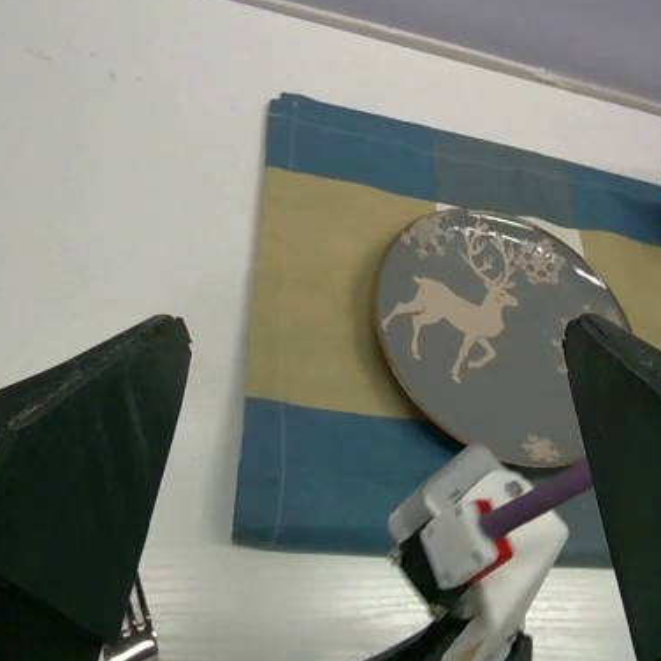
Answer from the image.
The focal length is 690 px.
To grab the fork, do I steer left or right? For the fork, it's left.
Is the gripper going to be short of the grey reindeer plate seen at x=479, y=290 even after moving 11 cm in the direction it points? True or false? true
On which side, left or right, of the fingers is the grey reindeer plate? right
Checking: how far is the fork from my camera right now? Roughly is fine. It's roughly 34 cm from the lens.
